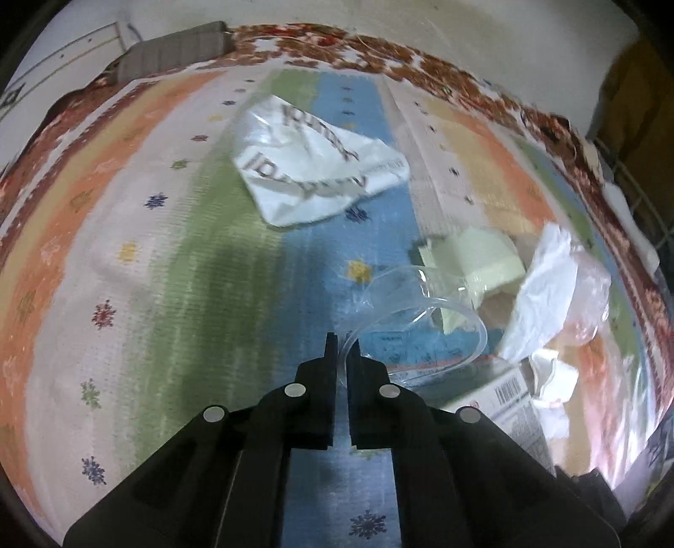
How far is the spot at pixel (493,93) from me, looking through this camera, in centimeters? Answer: 60.4
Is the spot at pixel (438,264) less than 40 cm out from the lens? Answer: Yes.
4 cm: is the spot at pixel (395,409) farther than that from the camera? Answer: Yes.
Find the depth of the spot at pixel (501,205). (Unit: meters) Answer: 0.292
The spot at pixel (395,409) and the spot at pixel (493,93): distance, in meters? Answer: 1.003
